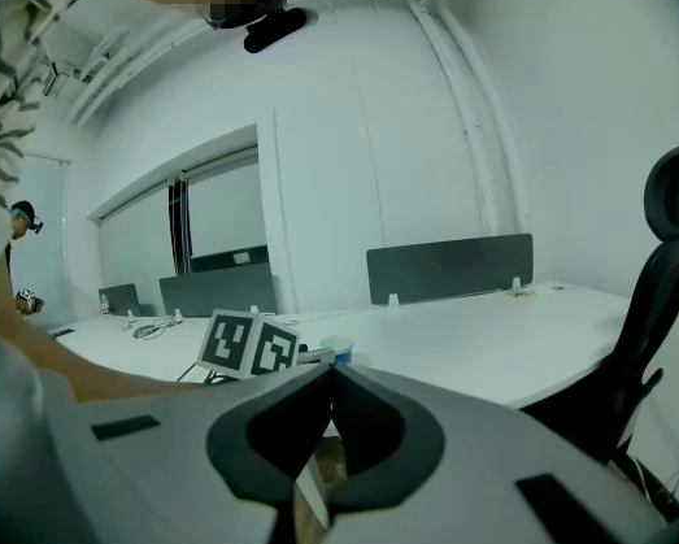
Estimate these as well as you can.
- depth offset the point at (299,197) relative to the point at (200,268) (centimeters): -28
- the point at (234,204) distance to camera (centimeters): 112
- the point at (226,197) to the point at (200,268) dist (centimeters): 52
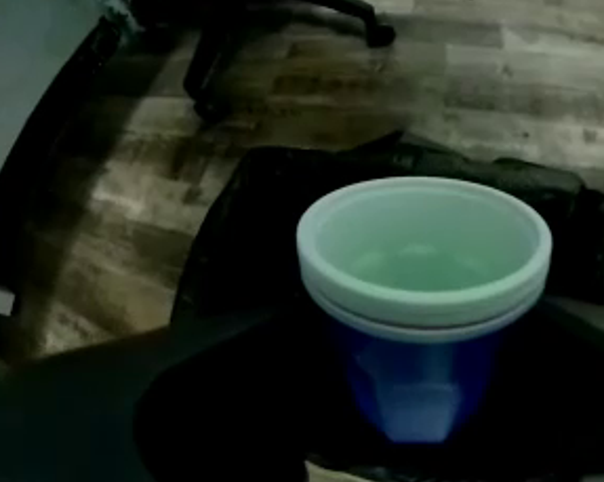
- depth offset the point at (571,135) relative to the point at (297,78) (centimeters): -23
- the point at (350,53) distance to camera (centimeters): 62
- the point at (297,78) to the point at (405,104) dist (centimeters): 25
